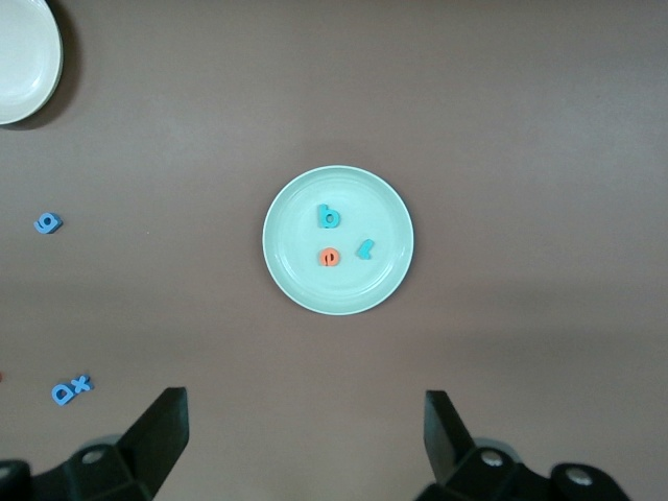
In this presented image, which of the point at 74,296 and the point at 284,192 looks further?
the point at 74,296

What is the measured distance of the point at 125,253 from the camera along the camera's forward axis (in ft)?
1.89

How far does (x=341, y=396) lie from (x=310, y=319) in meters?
0.12

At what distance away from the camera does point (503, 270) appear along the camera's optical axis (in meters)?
0.55

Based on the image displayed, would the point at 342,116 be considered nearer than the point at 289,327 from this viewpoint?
Yes

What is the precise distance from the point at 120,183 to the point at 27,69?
19.1cm

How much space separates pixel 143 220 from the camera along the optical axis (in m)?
0.57

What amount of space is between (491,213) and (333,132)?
236 mm

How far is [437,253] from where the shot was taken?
0.55 metres

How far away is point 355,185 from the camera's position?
0.53m

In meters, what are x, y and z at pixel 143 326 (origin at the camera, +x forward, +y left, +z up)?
(0.591, 0.284, -0.109)

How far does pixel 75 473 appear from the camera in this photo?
0.324ft

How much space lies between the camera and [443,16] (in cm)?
50.9

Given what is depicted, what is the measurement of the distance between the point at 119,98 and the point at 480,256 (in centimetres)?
53.7

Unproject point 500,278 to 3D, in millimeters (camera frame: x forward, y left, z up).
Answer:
(548, -223, -35)

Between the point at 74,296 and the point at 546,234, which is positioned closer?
the point at 546,234

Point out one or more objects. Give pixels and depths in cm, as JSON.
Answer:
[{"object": "green plate", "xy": [339, 296], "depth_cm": 55.6}]

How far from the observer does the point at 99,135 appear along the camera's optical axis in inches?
21.90
